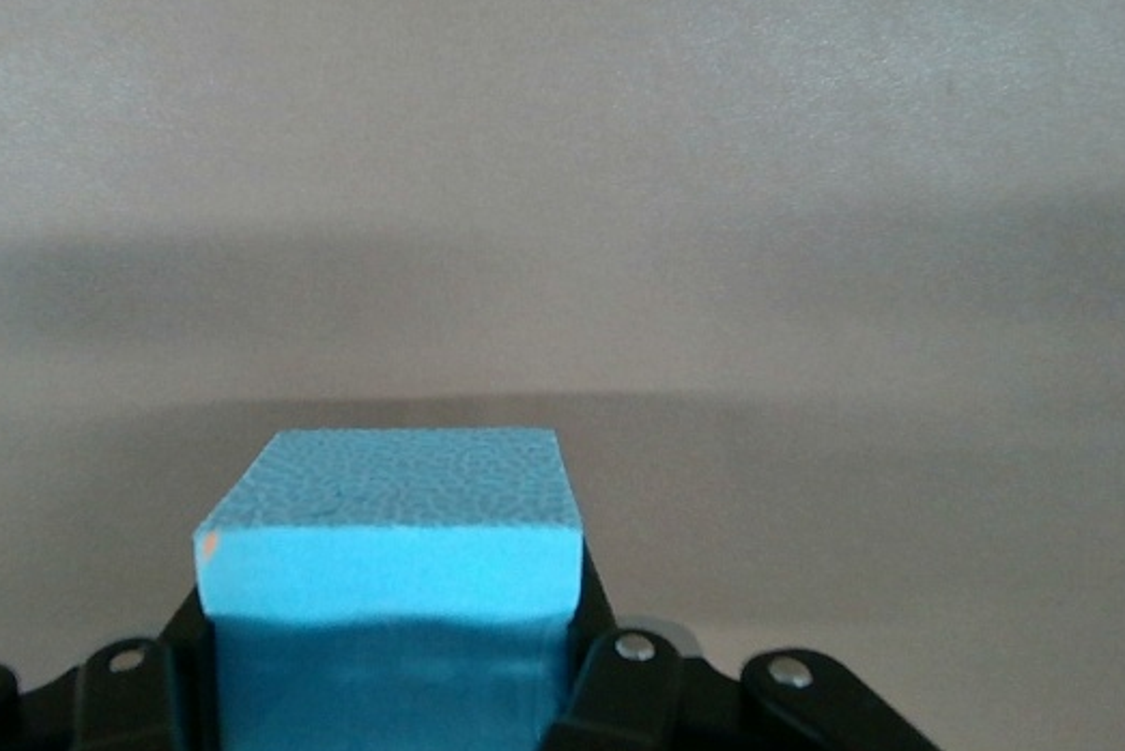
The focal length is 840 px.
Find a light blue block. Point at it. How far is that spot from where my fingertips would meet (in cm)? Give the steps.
Where the fingertips would meet: pixel (406, 567), depth: about 16.4 cm
Light blue block: pixel (392, 573), depth: about 11.9 cm
Forward = object depth - fingertip depth = 11.9 - 16.4 = -4.5 cm
Right of the fingertips: about 0.1 cm
Down from the fingertips: about -1.5 cm
Total distance = sqrt(forward^2 + right^2 + down^2) = sqrt((-4.5)^2 + 0.1^2 + (-1.5)^2) = 4.7 cm
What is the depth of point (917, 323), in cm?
22.2
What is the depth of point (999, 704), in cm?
23.3
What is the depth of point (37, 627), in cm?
24.8
